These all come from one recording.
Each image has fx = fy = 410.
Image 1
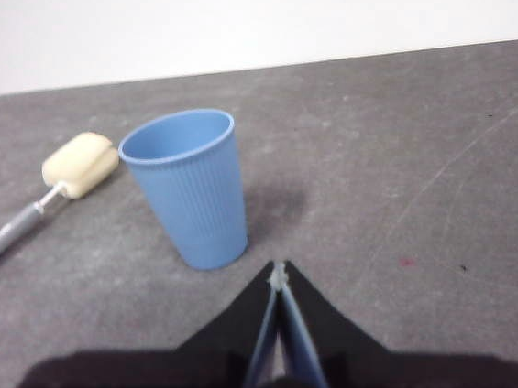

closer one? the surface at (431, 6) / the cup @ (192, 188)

The cup @ (192, 188)

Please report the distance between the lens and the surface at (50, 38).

34.4 in

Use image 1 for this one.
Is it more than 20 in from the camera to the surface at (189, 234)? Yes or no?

No

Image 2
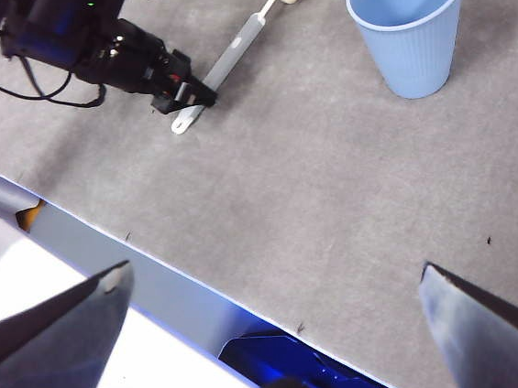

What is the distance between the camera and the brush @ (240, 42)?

18.9 in

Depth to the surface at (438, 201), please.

13.0 in

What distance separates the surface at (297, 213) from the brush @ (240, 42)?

8.8 in

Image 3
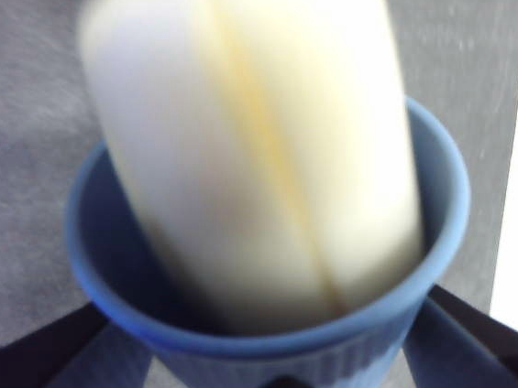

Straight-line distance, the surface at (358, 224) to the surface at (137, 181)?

2.0 in

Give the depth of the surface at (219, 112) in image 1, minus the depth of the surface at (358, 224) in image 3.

8.5 in

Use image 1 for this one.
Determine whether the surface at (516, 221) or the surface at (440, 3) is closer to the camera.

The surface at (516, 221)

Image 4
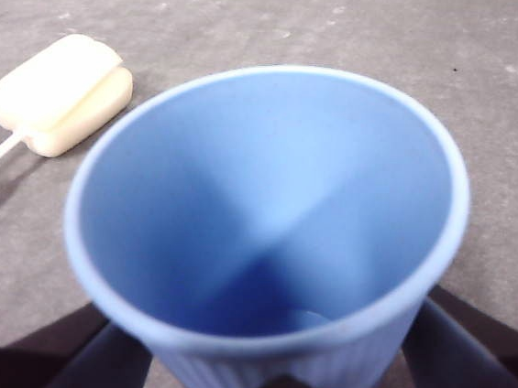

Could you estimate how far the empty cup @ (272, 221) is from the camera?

5.3 in

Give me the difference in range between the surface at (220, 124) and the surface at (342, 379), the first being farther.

1.6 in

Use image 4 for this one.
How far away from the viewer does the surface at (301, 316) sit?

4.0 in

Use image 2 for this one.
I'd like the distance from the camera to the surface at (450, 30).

11.6 in

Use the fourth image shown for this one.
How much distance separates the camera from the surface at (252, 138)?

4.6 in

